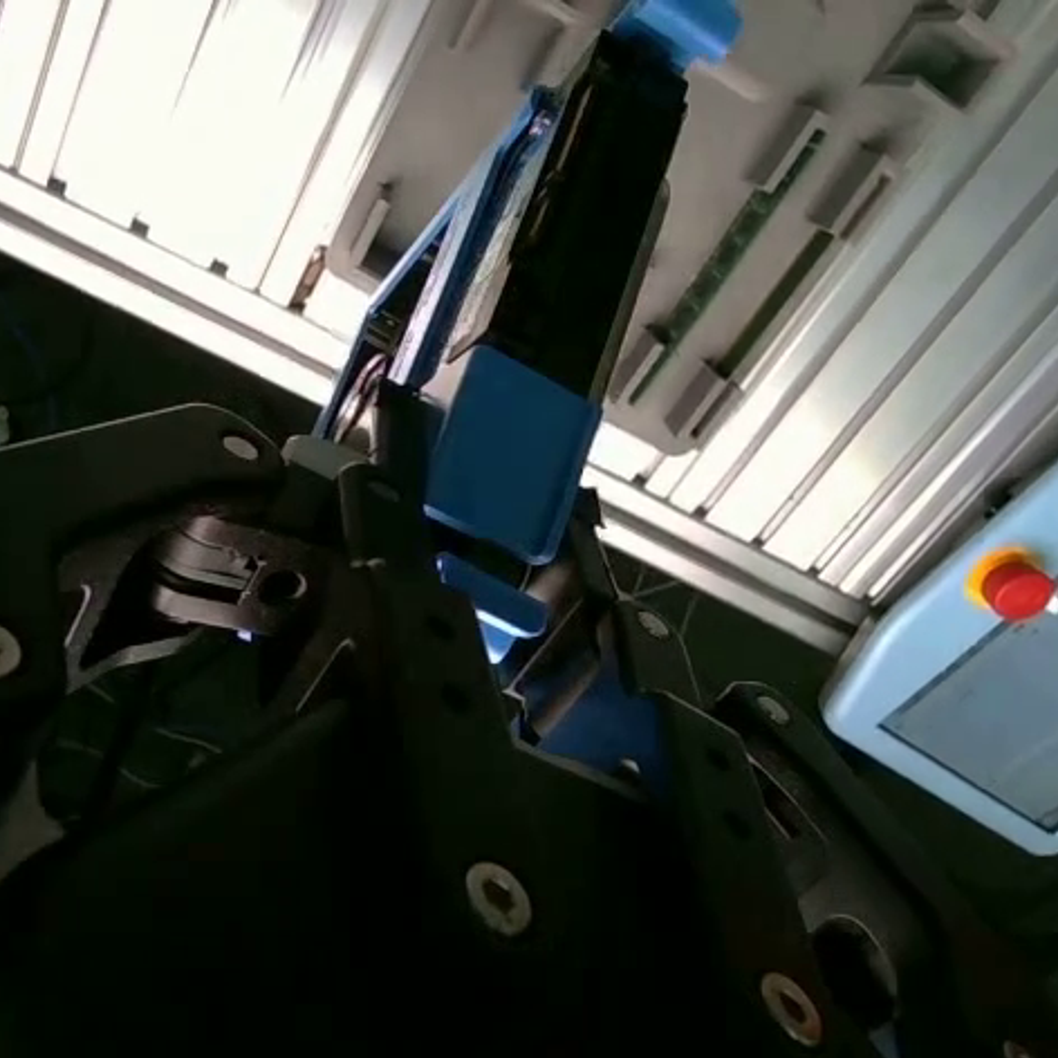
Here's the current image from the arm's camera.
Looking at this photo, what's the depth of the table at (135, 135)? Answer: 0.388 meters
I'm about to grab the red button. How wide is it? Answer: 0.030 meters
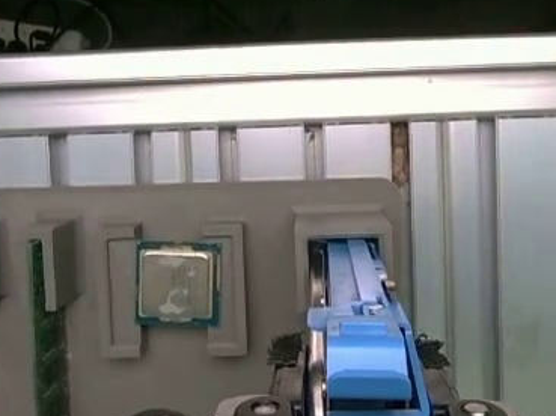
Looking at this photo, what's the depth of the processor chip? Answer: 0.259 meters
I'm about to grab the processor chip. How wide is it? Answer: 0.037 meters
